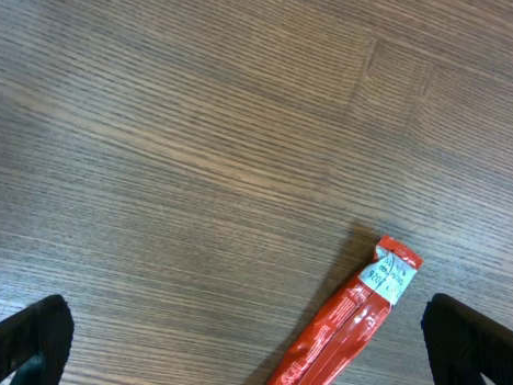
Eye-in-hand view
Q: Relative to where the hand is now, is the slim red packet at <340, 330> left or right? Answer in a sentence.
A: To line up with the slim red packet at <340, 330>, the gripper must shift right.
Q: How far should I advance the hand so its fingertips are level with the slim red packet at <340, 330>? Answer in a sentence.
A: The approach depth from the fingertips to the slim red packet at <340, 330> is about 7.2 centimetres.
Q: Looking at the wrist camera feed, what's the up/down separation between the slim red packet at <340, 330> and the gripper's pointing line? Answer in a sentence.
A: The up/down move of the end effector in its own frame that lines it up with the slim red packet at <340, 330> is 8.6 centimetres down.
